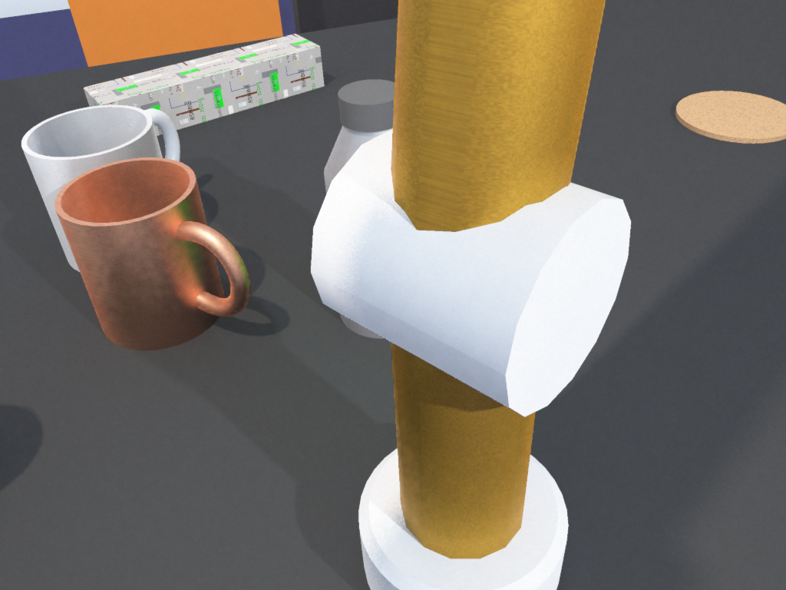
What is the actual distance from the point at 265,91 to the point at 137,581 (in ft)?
1.53

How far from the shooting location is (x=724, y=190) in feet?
1.60

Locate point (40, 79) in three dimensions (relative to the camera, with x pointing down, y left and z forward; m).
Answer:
(-0.220, 0.360, 0.717)

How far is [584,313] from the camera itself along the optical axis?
7.12 inches

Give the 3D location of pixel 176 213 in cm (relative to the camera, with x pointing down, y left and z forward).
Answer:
(-4.1, 10.7, 34.8)

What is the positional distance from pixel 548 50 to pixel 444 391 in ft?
0.30

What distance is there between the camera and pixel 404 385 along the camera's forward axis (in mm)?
203

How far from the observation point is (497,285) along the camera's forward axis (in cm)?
15.4

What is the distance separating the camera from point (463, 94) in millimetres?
145

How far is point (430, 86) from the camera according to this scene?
0.486ft

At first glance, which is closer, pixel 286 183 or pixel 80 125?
pixel 80 125

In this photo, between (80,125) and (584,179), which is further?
(584,179)

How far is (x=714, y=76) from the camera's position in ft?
2.12

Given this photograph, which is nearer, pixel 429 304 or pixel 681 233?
pixel 429 304

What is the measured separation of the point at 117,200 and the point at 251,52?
0.966ft

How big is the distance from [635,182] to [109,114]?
361 millimetres

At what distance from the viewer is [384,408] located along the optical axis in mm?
342
